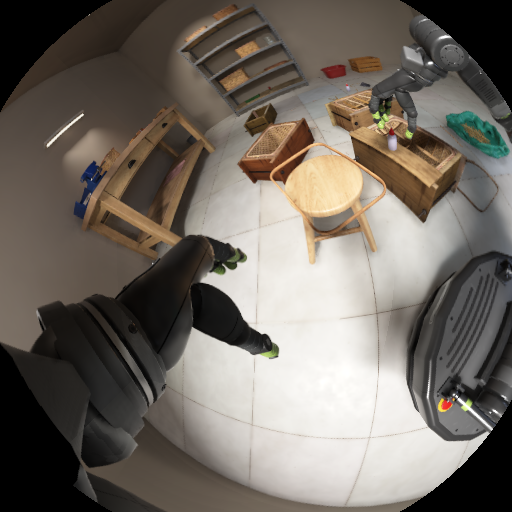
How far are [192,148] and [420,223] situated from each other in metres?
2.116

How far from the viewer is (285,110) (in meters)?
1.462

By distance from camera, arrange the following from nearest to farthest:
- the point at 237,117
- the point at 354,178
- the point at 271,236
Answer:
1. the point at 354,178
2. the point at 271,236
3. the point at 237,117

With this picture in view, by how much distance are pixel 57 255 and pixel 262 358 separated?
1.622m

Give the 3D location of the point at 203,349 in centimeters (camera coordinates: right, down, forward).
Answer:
(-28.3, 50.4, 83.5)

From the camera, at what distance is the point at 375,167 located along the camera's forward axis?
611 mm

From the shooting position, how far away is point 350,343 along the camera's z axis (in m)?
0.512

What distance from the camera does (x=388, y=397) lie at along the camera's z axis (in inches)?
13.52

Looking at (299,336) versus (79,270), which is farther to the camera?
(79,270)

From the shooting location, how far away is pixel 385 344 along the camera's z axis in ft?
1.445

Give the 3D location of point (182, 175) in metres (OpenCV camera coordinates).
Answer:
(-0.666, -0.729, 1.395)

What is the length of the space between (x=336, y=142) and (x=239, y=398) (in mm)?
1537

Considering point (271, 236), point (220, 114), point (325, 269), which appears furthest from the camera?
point (220, 114)

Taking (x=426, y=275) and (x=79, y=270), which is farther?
(x=79, y=270)

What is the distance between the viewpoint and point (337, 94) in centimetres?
114.9

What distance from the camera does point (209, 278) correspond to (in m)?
1.012

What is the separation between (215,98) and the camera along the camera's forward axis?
2.114 meters

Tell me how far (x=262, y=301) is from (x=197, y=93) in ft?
11.005

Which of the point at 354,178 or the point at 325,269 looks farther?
the point at 325,269

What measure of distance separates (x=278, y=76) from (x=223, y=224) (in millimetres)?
2734

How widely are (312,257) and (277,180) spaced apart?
591 mm

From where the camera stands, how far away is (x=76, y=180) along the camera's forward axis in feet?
2.900

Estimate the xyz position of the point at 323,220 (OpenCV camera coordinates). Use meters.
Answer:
(0.310, -0.163, 0.763)
